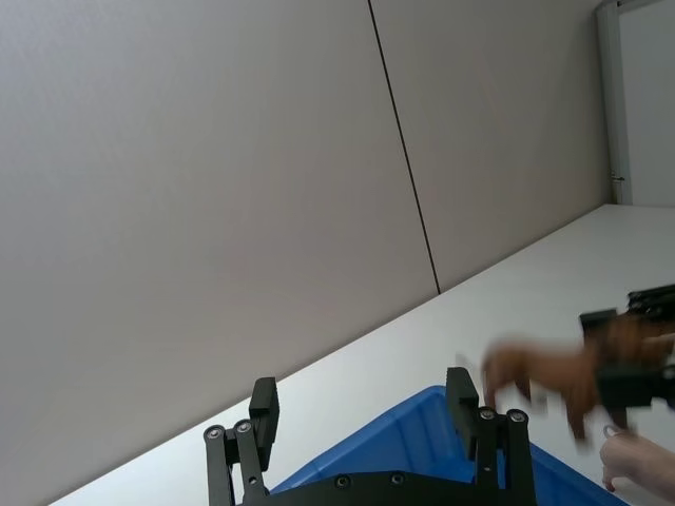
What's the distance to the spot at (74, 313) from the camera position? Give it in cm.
42.7 cm

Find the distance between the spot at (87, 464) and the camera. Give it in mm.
452 mm

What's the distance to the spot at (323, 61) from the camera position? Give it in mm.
511 mm

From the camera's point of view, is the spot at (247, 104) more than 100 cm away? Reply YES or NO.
NO

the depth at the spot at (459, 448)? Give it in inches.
13.6 in

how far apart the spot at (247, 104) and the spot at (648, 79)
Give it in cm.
62.4 cm

